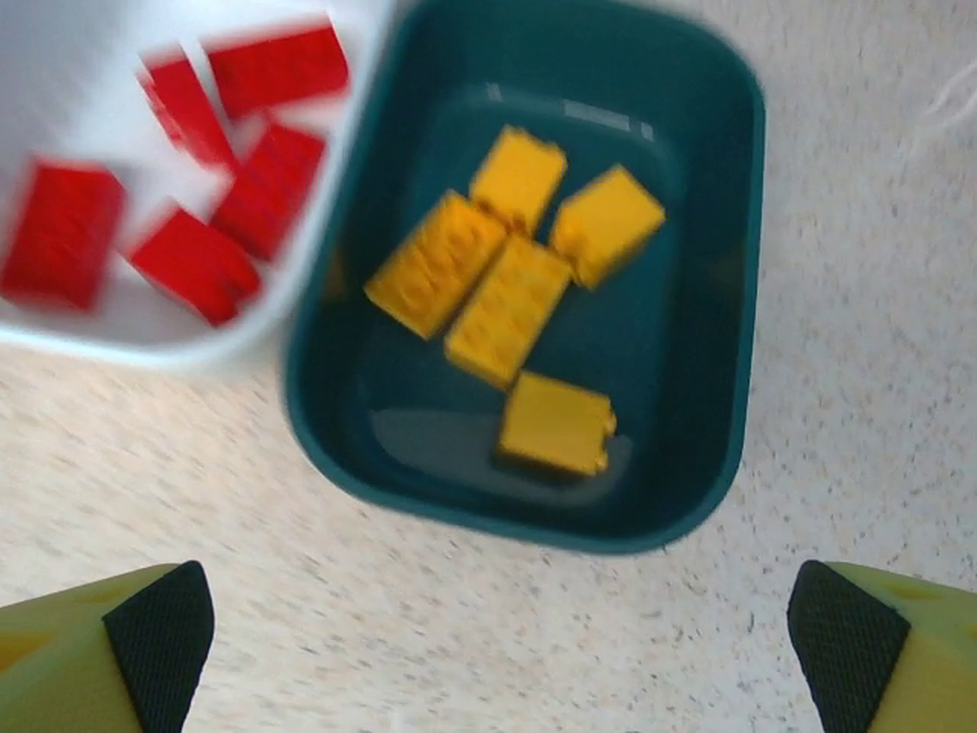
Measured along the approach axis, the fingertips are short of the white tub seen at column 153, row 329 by 178 millimetres.
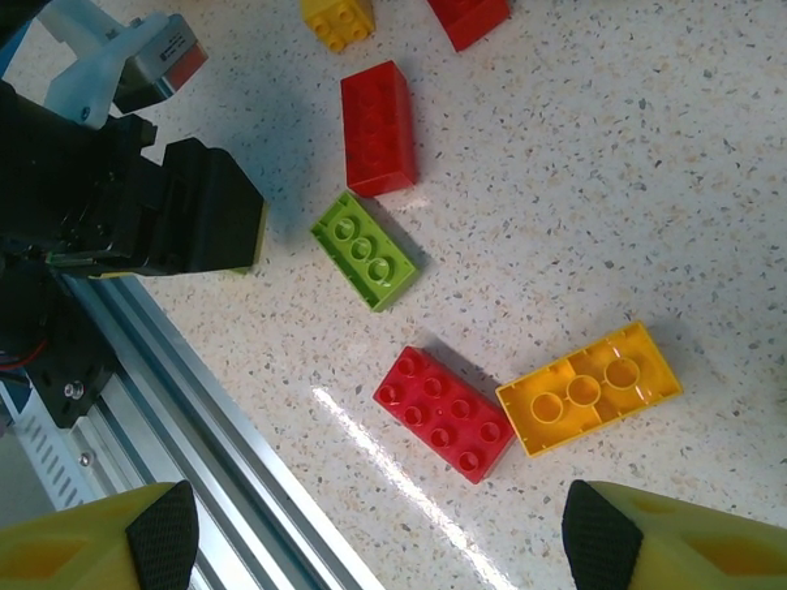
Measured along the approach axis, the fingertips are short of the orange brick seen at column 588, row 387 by 103 millimetres.
